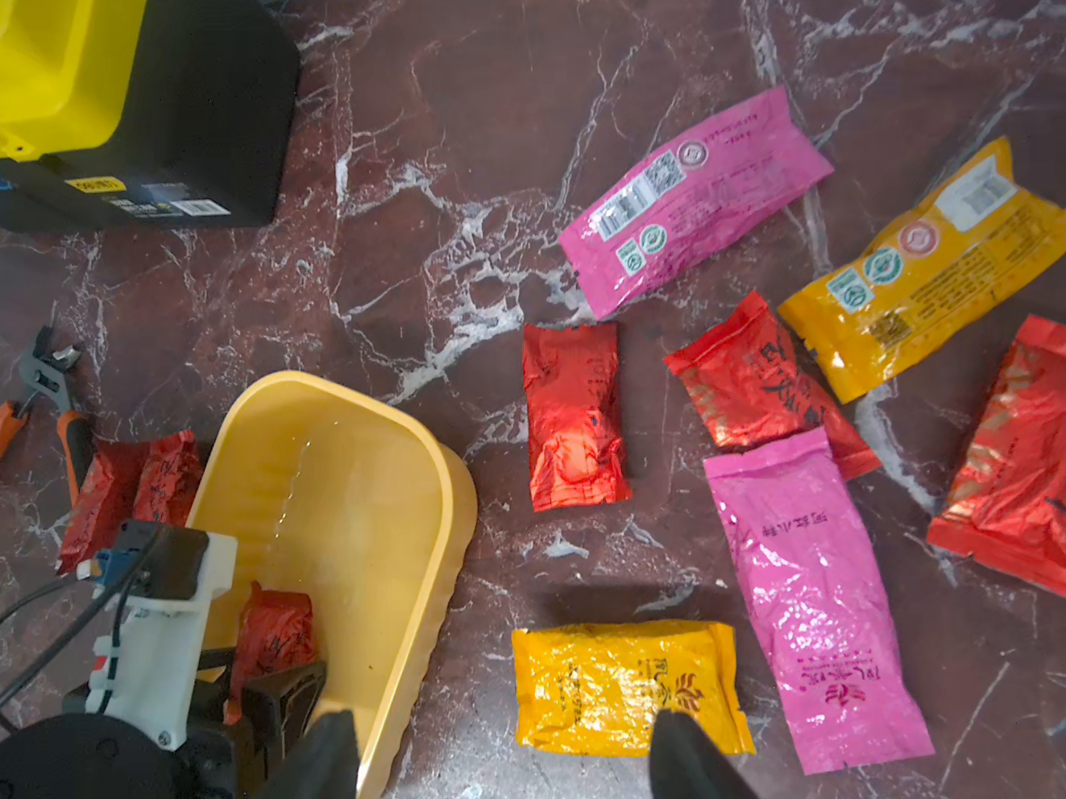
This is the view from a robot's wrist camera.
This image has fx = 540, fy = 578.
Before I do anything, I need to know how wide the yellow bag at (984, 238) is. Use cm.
5
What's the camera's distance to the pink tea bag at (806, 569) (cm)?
24
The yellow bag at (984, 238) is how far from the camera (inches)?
9
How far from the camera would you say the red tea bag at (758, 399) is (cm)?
26
